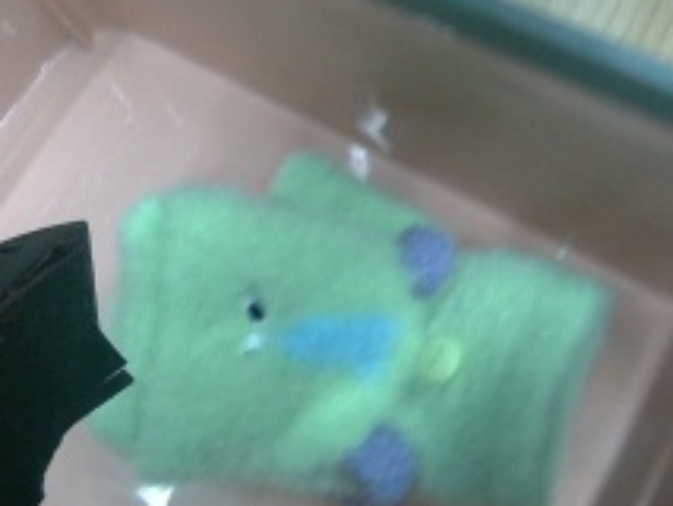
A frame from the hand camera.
Question: What is the Euclidean distance between the spot at pixel (418, 216) and the spot at pixel (131, 343)? Measure in millimetres.
Answer: about 76 mm

Question: What is the Euclidean distance between the spot at pixel (406, 140) and the spot at pixel (358, 121)? Measure in millimetres.
Answer: about 17 mm

Question: What is the Euclidean distance between the spot at pixel (526, 472) and the spot at pixel (345, 96)? Measure in millimetres.
Answer: about 107 mm

Question: depth check: the spot at pixel (406, 140) vs the spot at pixel (526, 472), which is farther
Answer: the spot at pixel (406, 140)

Question: How far is the spot at pixel (244, 431) from where the picture was taken? Measure in millimetres.
Answer: about 152 mm

